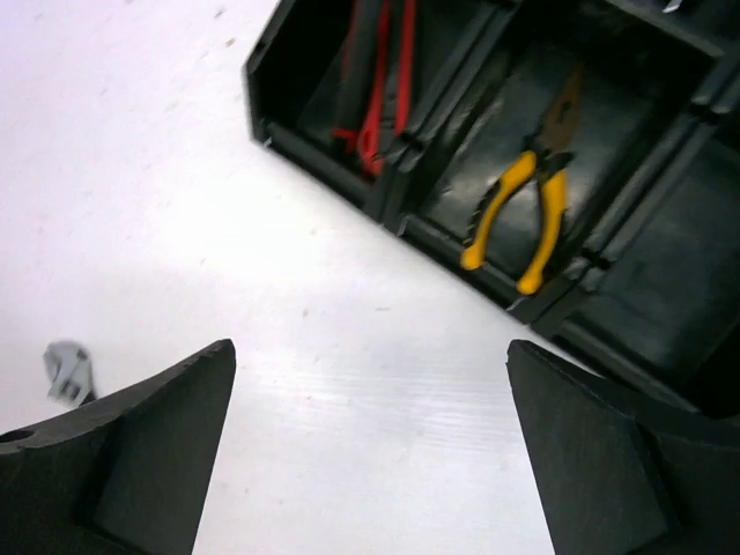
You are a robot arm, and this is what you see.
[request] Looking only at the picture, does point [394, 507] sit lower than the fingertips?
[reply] yes
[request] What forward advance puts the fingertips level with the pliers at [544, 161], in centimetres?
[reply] 16.6
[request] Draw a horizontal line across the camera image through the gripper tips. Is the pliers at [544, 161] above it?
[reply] yes
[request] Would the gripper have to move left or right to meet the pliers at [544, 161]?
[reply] right
